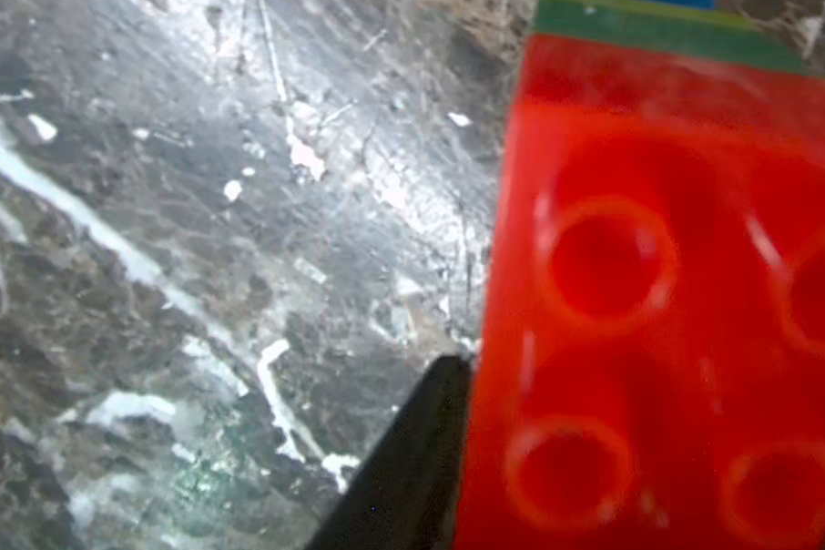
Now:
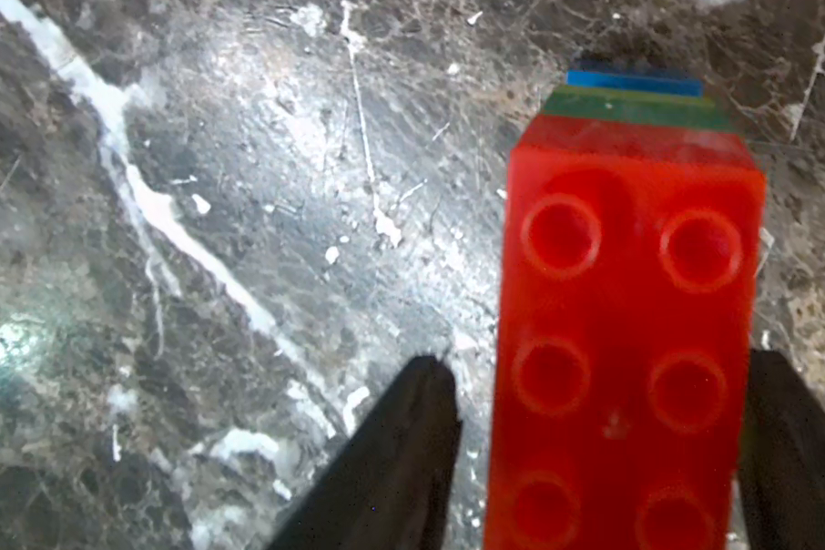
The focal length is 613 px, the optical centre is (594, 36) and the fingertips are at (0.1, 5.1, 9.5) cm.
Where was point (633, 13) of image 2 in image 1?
out of view
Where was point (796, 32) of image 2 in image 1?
out of view
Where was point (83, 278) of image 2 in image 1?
out of view
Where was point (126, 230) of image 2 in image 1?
out of view
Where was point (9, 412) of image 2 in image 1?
out of view
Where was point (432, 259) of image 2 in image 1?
[366, 194]
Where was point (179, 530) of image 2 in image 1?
[54, 503]
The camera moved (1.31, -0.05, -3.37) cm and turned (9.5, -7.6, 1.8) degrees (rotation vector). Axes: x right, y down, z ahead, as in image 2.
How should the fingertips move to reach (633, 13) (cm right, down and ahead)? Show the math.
Same point in image 1: out of view, so can't triangulate
Estimated depth ~ 16.0 cm
Right of the camera = (x - centre x) * depth / focal length = (633 - 594) * 16.0 / 613 = 1.0 cm
Down from the camera = (y - centre y) * depth / focal length = (13 - 36) * 16.0 / 613 = -0.6 cm
Offset = (right, down, depth) - fingertips = (1.0, -0.6, 16.0) - (0.1, 5.1, 9.5) = (0.9, -5.7, 6.5) cm
If I closed now, would that point be between the fingertips? no
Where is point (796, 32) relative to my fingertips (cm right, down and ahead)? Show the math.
Same point in image 1: out of view, so can't triangulate
Estimated depth ~ 15.8 cm
Right of the camera = (x - centre x) * depth / focal length = (796 - 594) * 15.8 / 613 = 5.2 cm
Down from the camera = (y - centre y) * depth / focal length = (32 - 36) * 15.8 / 613 = -0.1 cm
Offset = (right, down, depth) - fingertips = (5.2, -0.1, 15.8) - (0.1, 5.1, 9.5) = (5.1, -5.2, 6.3) cm
If I closed now, would that point be between the fingertips? no
